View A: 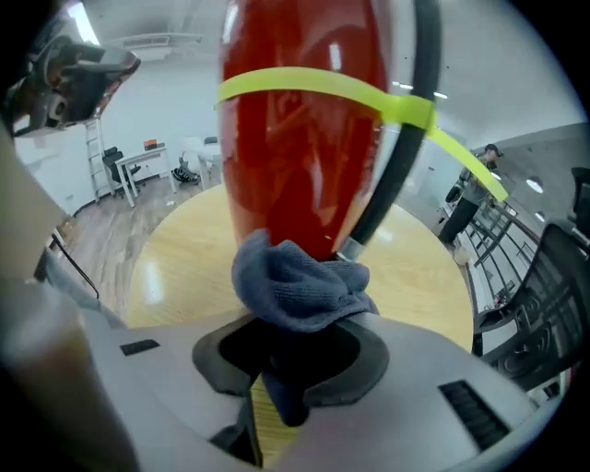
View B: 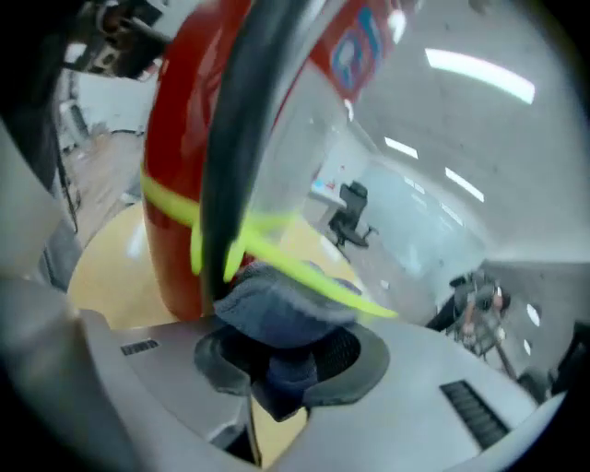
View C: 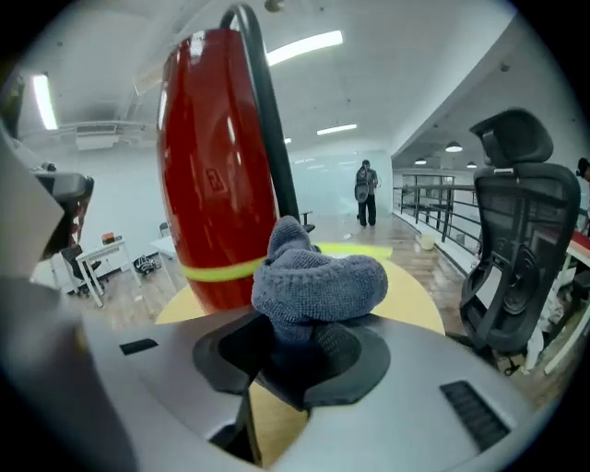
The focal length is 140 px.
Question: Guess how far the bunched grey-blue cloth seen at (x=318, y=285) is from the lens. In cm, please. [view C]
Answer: 6.6

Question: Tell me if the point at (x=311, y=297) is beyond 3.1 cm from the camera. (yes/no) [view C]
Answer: yes

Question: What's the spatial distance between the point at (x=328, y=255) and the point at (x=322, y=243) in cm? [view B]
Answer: 5.4

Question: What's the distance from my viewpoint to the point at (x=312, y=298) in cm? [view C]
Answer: 6.5

